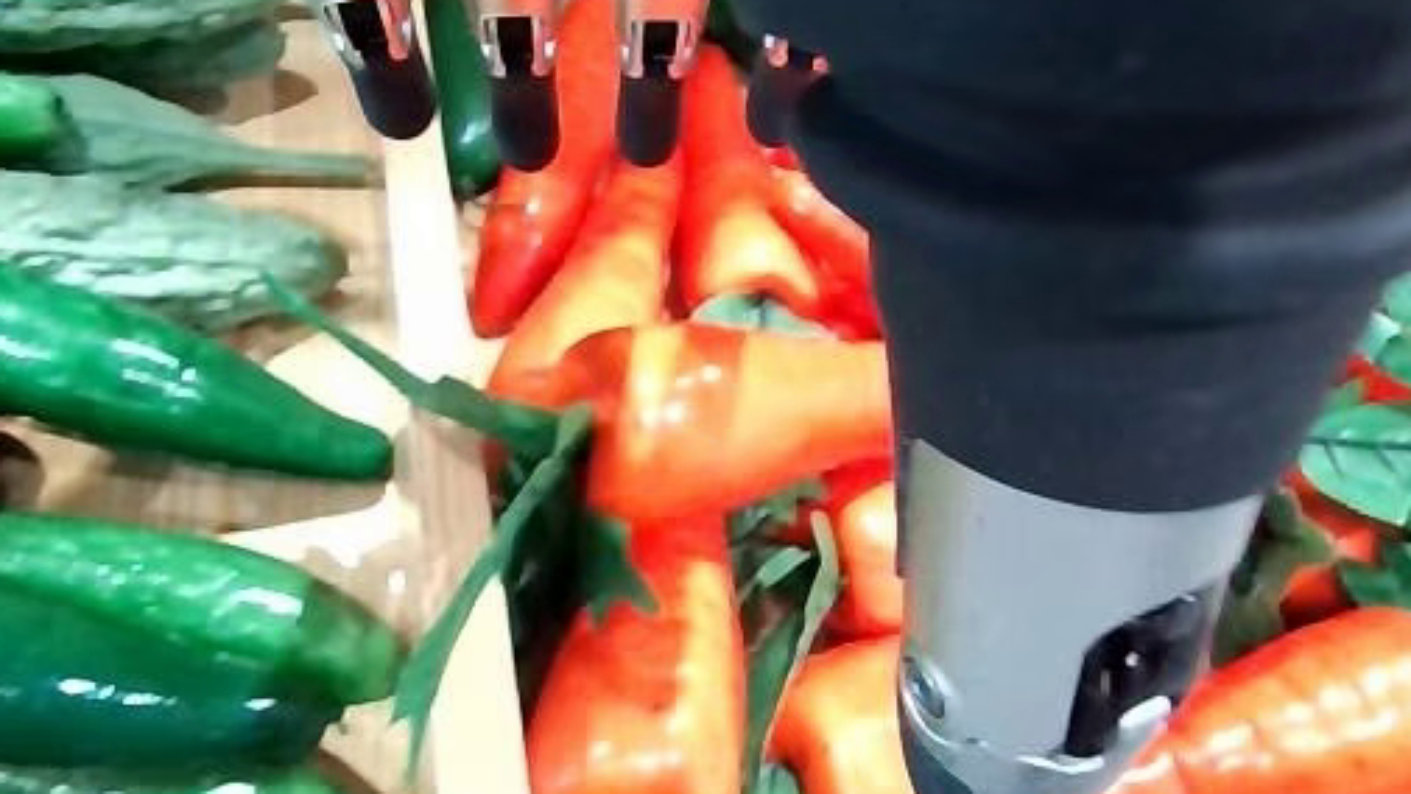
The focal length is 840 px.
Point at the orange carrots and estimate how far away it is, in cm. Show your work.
Pixel: (671, 451)
Edges: (705, 326), (729, 506)
Size in the image = √((729 - 705)² + (506 - 326)²) = 182 px
True size ≈ 3.9 cm
Depth = focal length × true size / size in the image = 840 × 3.9 / 182 = 18.0 cm
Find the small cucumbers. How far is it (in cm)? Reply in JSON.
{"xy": [4, 339], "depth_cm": 18.5}
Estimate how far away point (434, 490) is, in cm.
18.2
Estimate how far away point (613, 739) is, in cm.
15.8
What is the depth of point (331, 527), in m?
0.22
